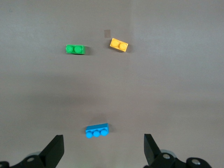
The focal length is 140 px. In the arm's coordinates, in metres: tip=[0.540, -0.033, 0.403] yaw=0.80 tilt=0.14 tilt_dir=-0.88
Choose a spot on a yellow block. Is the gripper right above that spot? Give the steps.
Yellow block: at (119, 44)
Going straight down, the gripper lands at: (111, 78)
Offset right in the picture ≈ 0.031 m
Offset up in the picture ≈ 0.132 m
Picture right, in the arm's axes = (cos(yaw), sin(yaw)) = (cos(0.80), sin(0.80)) = (0.697, 0.717)
Picture up, in the arm's axes = (-sin(yaw), cos(yaw)) = (-0.717, 0.697)
Move = offset right × picture right + offset up × picture up = 0.031 × (0.697, 0.717) + 0.132 × (-0.717, 0.697) = (-0.073, 0.114) m
Goal = tip + move = (0.540, -0.033) + (-0.073, 0.114) = (0.467, 0.081) m
Distance to move = √((-0.073)² + 0.114²) = 0.135 m
Lined up (within 0.02 m)? 0.135 ≥ 0.02, so no
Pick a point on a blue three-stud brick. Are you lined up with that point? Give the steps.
Blue three-stud brick: at (97, 131)
Going straight down, the gripper lands at: (111, 78)
Offset right in the picture ≈ -0.065 m
Offset up in the picture ≈ -0.212 m
Picture right, in the arm's axes = (cos(yaw), sin(yaw)) = (cos(0.80), sin(0.80)) = (0.697, 0.717)
Picture up, in the arm's axes = (-sin(yaw), cos(yaw)) = (-0.717, 0.697)
Move = offset right × picture right + offset up × picture up = -0.065 × (0.697, 0.717) + (-0.212) × (-0.717, 0.697) = (0.107, -0.194) m
Goal = tip + move = (0.540, -0.033) + (0.107, -0.194) = (0.647, -0.227) m
Distance to move = √(0.107² + (-0.194)²) = 0.222 m
Lined up (within 0.02 m)? 0.222 ≥ 0.02, so no
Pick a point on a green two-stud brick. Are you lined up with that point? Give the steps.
Green two-stud brick: at (75, 50)
Going straight down, the gripper lands at: (111, 78)
Offset right in the picture ≈ -0.127 m
Offset up in the picture ≈ 0.116 m
Picture right, in the arm's axes = (cos(yaw), sin(yaw)) = (cos(0.80), sin(0.80)) = (0.697, 0.717)
Picture up, in the arm's axes = (-sin(yaw), cos(yaw)) = (-0.717, 0.697)
Move = offset right × picture right + offset up × picture up = -0.127 × (0.697, 0.717) + 0.116 × (-0.717, 0.697) = (-0.172, -0.010) m
Goal = tip + move = (0.540, -0.033) + (-0.172, -0.010) = (0.368, -0.043) m
Distance to move = √((-0.172)² + (-0.010)²) = 0.172 m
Lined up (within 0.02 m)? 0.172 ≥ 0.02, so no
